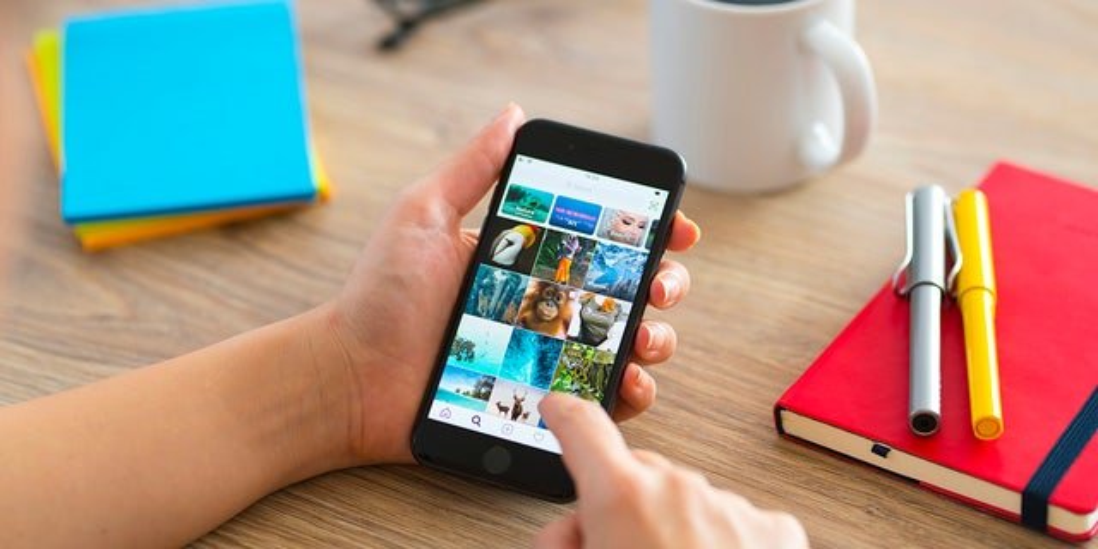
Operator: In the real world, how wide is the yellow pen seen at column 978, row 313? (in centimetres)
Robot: 1.4
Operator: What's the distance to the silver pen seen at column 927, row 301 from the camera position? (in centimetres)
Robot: 90.1
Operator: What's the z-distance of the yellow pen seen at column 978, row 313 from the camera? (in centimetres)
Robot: 89.4
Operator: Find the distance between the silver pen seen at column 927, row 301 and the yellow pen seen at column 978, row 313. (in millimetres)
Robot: 22
